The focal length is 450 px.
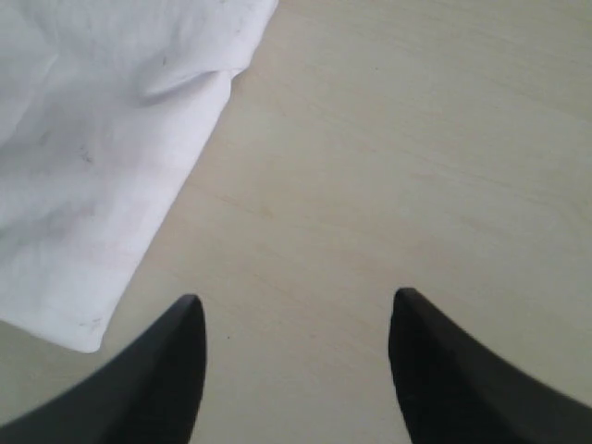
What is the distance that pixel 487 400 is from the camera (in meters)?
0.070

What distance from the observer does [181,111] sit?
0.851ft

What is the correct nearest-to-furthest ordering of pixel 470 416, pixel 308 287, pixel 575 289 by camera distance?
pixel 470 416 < pixel 575 289 < pixel 308 287

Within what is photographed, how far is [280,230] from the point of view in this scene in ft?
0.829

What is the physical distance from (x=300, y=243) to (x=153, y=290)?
9.7cm

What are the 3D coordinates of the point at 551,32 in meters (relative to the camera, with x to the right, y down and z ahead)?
(0.122, -0.081, 0.218)

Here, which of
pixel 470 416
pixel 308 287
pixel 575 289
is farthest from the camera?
pixel 308 287

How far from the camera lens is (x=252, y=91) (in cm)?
26.8

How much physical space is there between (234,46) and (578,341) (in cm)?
22.6

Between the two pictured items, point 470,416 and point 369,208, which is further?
point 369,208

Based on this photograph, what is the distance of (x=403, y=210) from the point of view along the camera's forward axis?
231 mm

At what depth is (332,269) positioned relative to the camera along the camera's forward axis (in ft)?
0.788

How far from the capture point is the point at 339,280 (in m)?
0.238

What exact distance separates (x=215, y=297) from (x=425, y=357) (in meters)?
0.188

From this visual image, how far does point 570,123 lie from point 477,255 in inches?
2.89

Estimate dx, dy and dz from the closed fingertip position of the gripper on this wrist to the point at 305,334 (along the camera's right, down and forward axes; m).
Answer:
(0.004, 0.035, 0.121)

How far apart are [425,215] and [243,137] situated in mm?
112

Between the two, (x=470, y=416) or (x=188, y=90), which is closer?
(x=470, y=416)

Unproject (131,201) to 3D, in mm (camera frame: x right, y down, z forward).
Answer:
(-93, -1, 262)

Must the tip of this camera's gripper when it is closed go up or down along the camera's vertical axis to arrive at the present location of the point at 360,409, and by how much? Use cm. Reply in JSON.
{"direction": "down", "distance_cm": 6.8}

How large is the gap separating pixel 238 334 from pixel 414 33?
18.7 cm

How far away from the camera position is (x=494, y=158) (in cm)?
22.0

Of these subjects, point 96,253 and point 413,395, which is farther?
point 96,253

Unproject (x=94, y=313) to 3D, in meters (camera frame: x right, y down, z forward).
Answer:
(-0.117, 0.064, 0.269)

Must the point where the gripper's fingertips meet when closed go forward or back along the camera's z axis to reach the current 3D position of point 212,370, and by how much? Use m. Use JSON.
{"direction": "back", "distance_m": 0.022}

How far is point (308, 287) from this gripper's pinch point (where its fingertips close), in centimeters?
12.4

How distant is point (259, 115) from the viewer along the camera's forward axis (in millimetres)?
265
